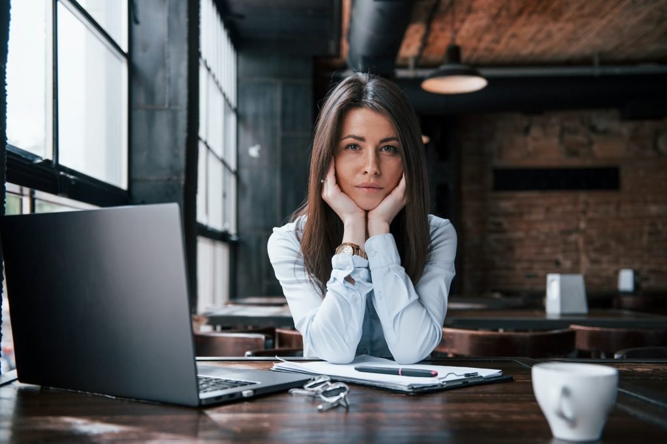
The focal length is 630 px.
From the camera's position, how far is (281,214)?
7340mm

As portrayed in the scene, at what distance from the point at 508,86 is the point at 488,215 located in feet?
7.77

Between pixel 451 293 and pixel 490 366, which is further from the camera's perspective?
pixel 451 293

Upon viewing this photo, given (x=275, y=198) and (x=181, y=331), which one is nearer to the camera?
(x=181, y=331)

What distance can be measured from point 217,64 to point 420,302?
5.05 metres

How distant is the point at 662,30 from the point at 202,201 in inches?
212

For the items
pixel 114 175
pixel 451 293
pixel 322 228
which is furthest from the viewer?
pixel 451 293

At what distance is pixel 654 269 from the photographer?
8.87 meters

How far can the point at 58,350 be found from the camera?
0.99 meters

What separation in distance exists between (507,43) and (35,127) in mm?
6124

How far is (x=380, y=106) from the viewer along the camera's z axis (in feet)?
5.15

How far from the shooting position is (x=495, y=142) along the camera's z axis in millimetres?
9078

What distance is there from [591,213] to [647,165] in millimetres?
1066

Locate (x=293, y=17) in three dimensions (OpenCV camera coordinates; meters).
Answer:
(-0.41, -2.09, 6.46)

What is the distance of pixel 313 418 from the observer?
83 cm

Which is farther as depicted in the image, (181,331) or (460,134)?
(460,134)

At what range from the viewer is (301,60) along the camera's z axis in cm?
736

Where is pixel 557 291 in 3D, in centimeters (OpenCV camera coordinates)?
(116, 36, 328)

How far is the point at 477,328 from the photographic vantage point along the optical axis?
3.06m

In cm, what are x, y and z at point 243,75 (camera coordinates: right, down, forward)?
(-105, -170, 731)

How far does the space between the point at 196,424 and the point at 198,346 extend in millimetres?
1494

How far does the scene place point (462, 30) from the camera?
6.90 metres

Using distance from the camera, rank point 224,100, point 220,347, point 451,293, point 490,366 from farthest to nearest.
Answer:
point 451,293, point 224,100, point 220,347, point 490,366
